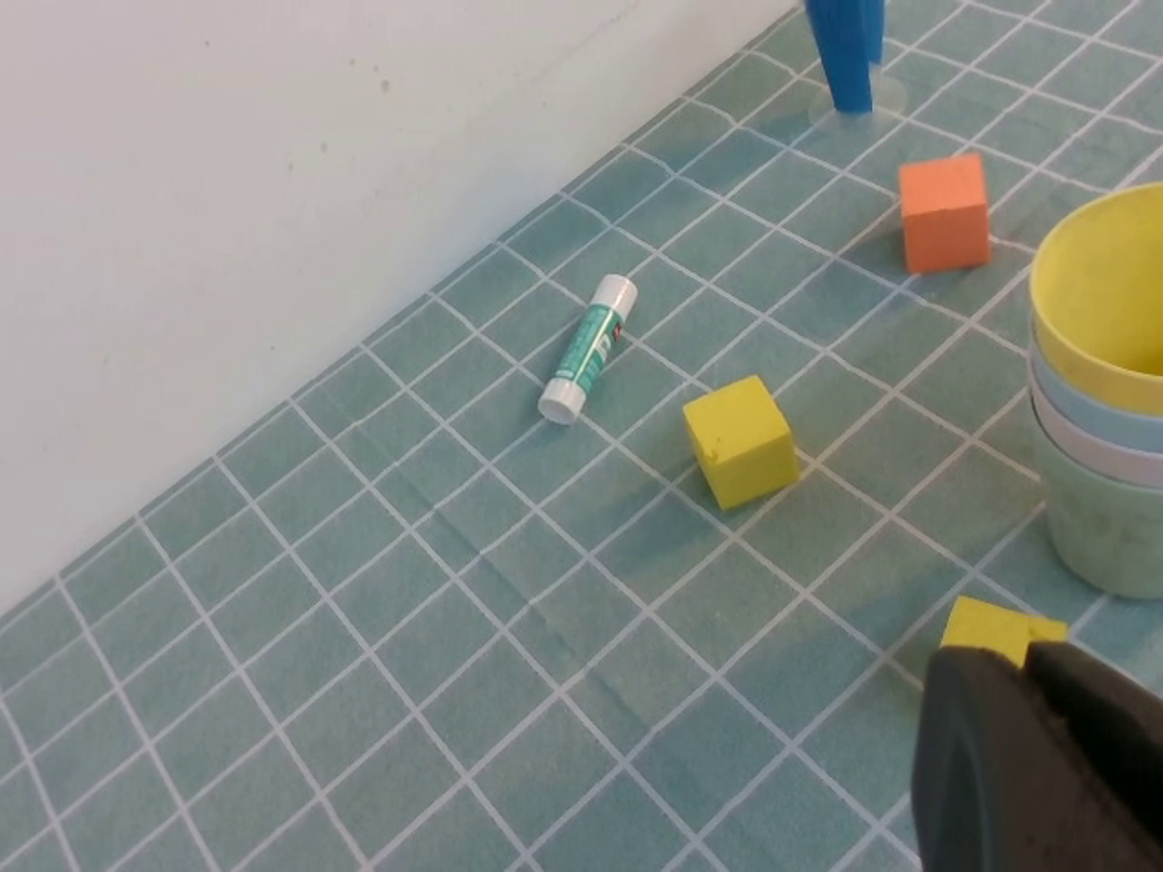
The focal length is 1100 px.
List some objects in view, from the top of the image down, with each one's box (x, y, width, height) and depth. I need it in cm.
blue object: [805, 0, 67, 114], 54.8 cm
orange cube: [900, 154, 90, 118], 49.2 cm
stacked plastic cups: [1030, 185, 133, 413], 34.4 cm
glue stick: [538, 274, 100, 151], 51.1 cm
blue object: [1030, 342, 133, 110], 31.1 cm
yellow cube: [683, 376, 117, 134], 43.8 cm

